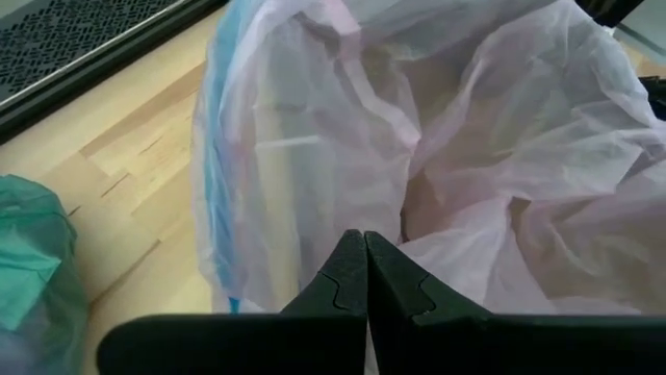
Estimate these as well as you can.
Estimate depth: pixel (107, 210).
32.3 centimeters
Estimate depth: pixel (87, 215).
31.8 centimeters
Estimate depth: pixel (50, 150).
33.5 centimeters
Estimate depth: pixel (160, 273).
31.0 centimeters
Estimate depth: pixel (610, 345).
3.6 centimeters
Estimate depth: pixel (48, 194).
25.6 centimeters
